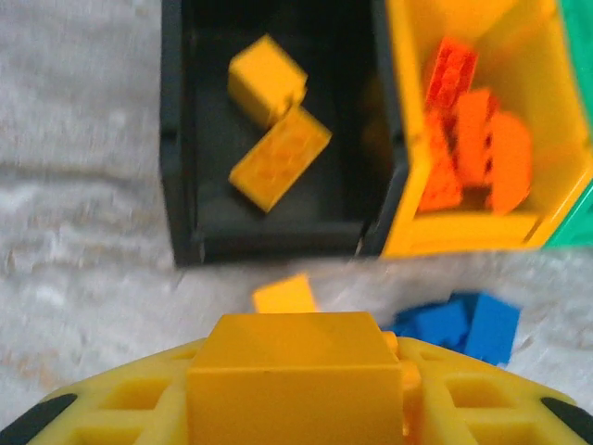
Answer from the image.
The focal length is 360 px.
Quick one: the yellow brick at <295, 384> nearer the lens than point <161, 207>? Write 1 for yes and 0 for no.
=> 1
